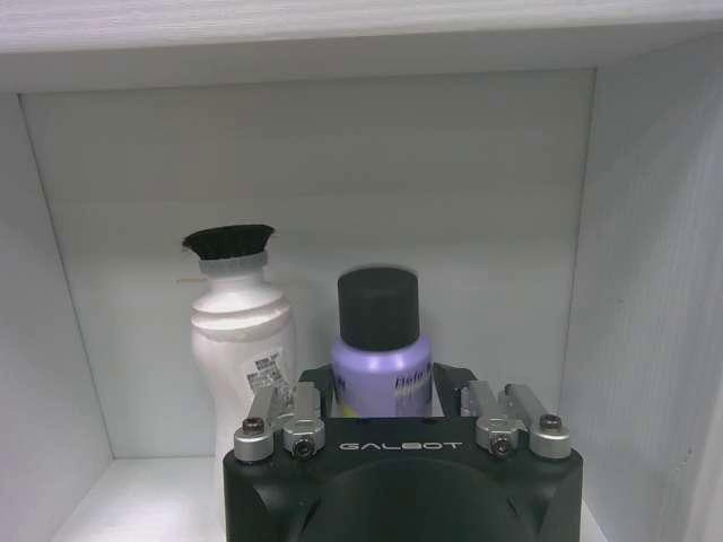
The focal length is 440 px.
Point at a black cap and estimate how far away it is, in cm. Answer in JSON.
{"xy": [377, 296], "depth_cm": 18.0}
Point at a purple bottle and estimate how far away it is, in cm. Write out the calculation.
Location: (382, 358)
Edge pixels: (337, 342), (428, 342)
Size in the image = 428 - 337 = 91 px
Actual size ≈ 4.0 cm
Depth = focal length * actual size / size in the image = 440 * 4.0 / 91 = 19.3 cm
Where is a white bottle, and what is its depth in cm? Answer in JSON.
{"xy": [242, 322], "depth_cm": 16.7}
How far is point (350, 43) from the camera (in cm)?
12.4
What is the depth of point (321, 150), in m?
0.210
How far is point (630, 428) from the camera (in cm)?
17.8
